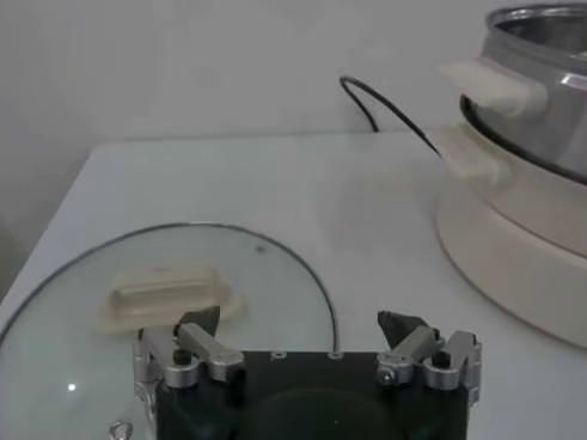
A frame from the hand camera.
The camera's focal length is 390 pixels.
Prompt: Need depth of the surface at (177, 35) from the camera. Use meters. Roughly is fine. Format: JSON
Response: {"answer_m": 0.54}

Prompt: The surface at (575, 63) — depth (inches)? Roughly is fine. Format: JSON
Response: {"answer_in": 10}

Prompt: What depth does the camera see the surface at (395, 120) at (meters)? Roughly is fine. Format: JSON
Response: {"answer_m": 0.67}

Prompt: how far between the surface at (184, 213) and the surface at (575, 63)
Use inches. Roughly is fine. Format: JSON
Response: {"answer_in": 16}

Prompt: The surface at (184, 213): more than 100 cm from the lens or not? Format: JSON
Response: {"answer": false}

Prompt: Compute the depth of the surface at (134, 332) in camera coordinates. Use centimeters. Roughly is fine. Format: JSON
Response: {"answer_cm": 33}

